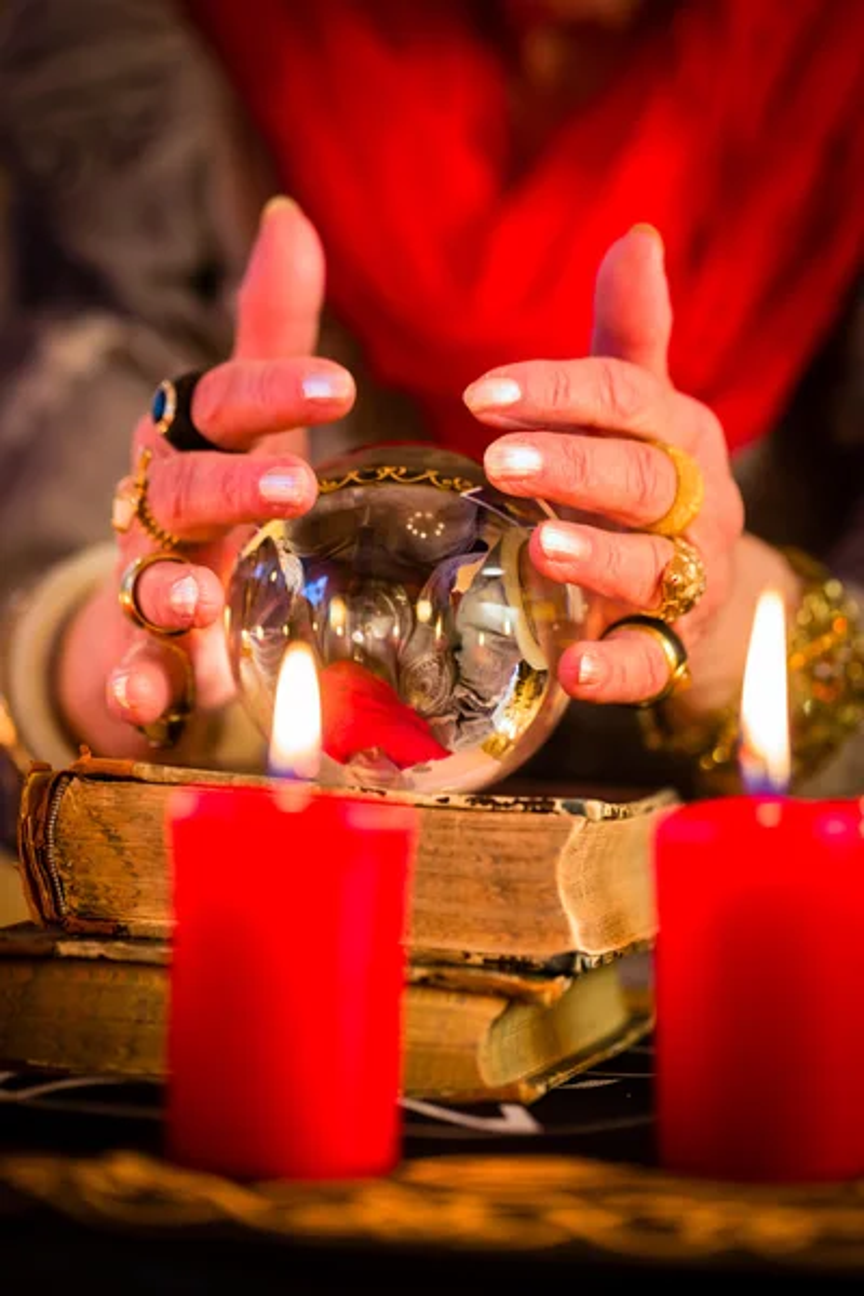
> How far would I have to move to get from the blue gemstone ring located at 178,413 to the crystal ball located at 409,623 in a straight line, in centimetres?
Approx. 14.9cm.
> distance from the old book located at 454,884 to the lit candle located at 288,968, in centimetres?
Approx. 8.4cm.
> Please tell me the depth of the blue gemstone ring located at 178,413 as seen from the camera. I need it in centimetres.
Approx. 71.8cm.
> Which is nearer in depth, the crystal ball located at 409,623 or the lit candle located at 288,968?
The lit candle.
